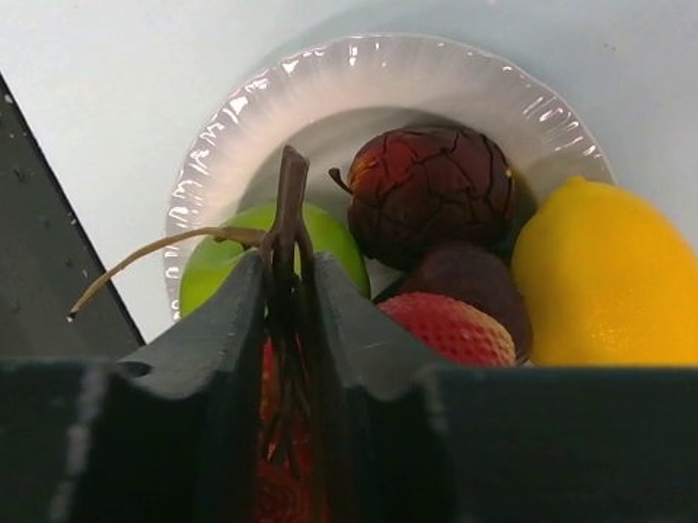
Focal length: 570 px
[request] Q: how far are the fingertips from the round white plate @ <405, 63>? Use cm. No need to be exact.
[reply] about 14 cm
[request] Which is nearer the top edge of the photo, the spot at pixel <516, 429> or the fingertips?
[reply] the fingertips
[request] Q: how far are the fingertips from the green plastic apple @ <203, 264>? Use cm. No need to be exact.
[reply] about 9 cm
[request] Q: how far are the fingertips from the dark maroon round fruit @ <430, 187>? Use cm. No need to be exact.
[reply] about 9 cm
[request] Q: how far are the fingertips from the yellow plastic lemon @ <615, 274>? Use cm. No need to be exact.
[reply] about 12 cm
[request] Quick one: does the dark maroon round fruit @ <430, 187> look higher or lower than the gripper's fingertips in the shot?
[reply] higher
